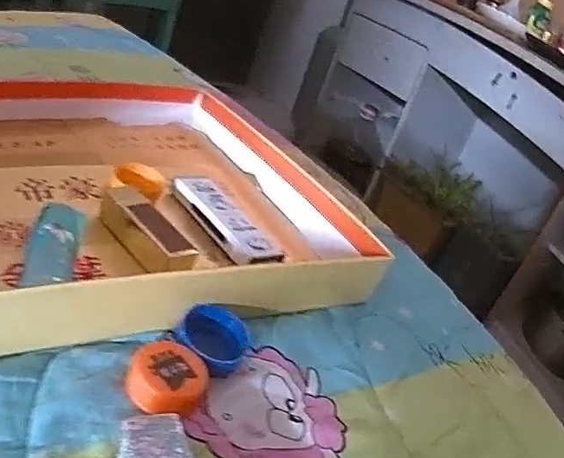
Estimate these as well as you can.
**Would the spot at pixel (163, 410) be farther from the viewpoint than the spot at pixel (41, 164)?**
No

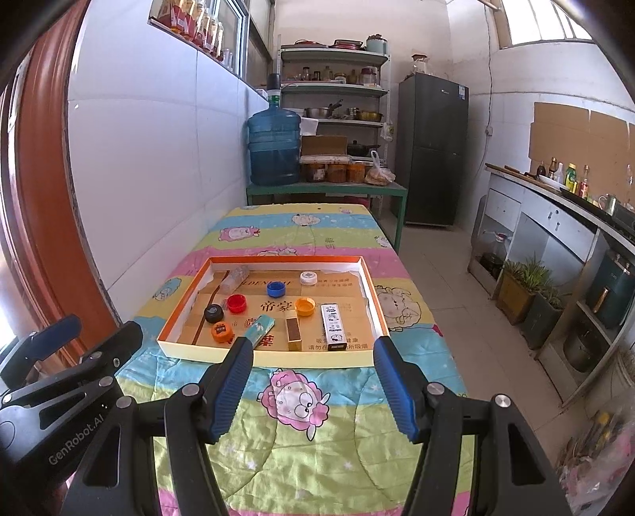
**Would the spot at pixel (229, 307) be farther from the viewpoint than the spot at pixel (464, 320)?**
No

